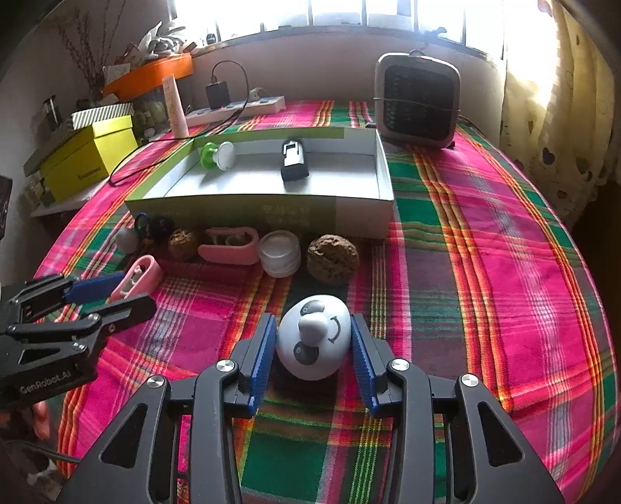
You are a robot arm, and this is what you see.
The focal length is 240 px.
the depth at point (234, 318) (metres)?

0.137 metres

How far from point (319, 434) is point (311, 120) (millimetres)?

436 millimetres

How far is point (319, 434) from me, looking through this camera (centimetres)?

9.2 centimetres

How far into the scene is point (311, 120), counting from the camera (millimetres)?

375 millimetres

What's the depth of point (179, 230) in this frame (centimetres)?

16.1 centimetres

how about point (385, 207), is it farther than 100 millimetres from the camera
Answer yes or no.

Yes

